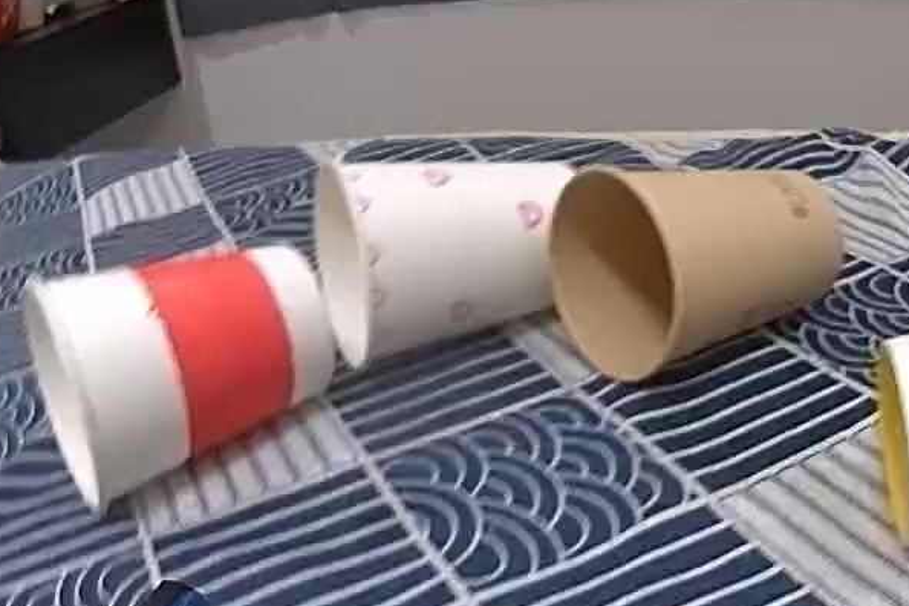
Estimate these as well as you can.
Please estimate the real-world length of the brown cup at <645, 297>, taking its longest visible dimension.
Roughly 10.0 cm.
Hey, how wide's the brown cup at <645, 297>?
Roughly 5.8 cm.
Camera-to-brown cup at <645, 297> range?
Roughly 34.6 cm.
